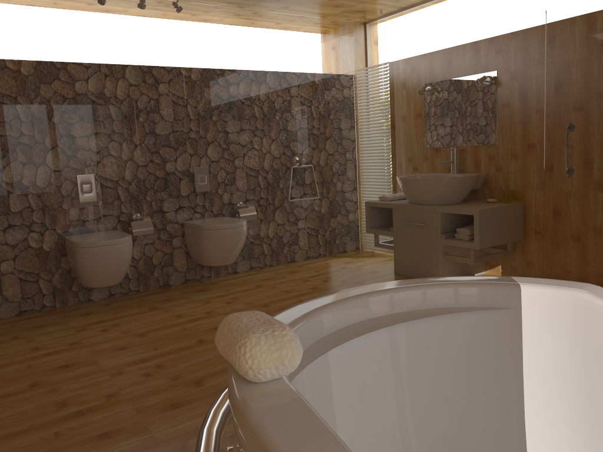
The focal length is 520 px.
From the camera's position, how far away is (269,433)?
63cm

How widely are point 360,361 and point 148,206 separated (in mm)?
3185

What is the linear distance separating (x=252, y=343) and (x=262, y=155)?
388 centimetres

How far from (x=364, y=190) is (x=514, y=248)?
1674 millimetres

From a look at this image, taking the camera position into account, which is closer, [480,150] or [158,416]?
[158,416]

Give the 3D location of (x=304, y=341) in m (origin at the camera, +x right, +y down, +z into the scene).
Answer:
(0.01, 0.22, 0.99)

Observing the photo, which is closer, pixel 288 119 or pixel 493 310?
pixel 493 310

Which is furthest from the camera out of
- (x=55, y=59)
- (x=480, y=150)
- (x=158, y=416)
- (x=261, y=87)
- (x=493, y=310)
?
(x=261, y=87)

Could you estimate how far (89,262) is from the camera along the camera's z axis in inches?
133

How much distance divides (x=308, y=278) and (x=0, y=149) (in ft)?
7.72

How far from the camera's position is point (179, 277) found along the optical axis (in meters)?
4.19

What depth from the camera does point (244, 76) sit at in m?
4.35

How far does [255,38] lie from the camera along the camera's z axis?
14.4 ft

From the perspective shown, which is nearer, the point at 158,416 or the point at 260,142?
the point at 158,416

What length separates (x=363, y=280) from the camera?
404 centimetres

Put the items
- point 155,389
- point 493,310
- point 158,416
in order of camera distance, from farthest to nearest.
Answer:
1. point 155,389
2. point 158,416
3. point 493,310

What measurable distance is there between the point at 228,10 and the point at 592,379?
394 centimetres

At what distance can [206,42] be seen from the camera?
4.14 metres

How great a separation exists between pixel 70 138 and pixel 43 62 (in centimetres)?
52

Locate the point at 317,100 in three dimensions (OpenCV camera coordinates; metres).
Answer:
(0.15, -1.15, 4.78)

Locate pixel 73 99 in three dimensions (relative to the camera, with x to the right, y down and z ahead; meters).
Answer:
(-1.59, -0.88, 3.64)

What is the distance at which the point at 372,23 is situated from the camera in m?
4.94

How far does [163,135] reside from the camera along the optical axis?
4.02m
